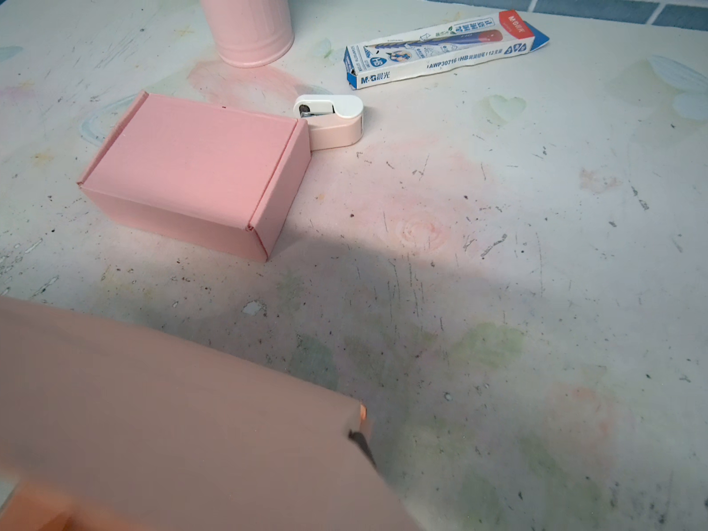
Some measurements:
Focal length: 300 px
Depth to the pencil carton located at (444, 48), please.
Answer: 30.5 centimeters.
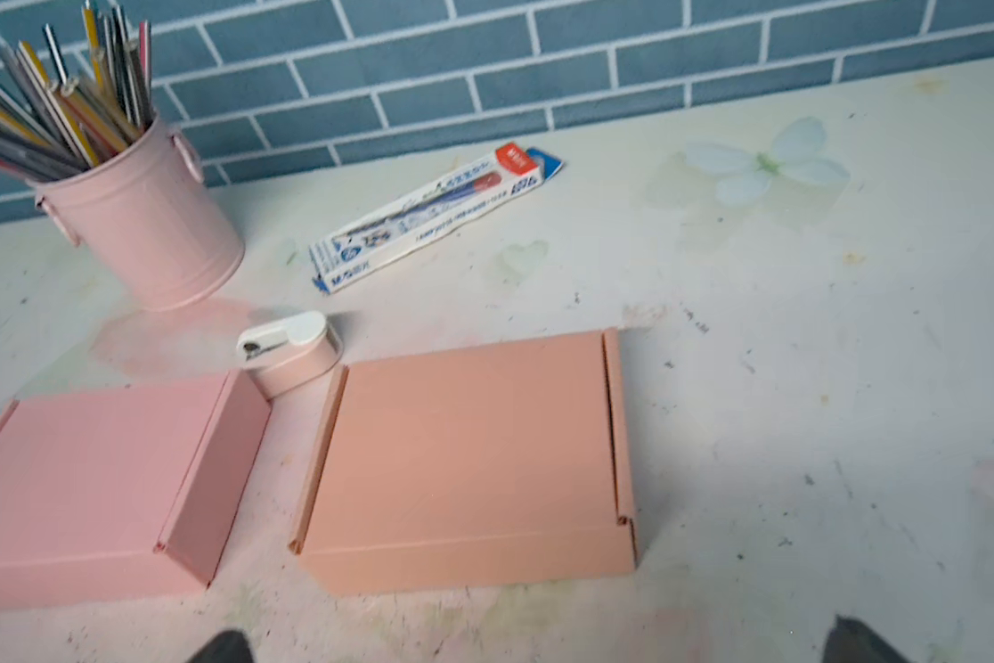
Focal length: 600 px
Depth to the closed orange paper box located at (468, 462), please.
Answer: 28.6 centimeters.
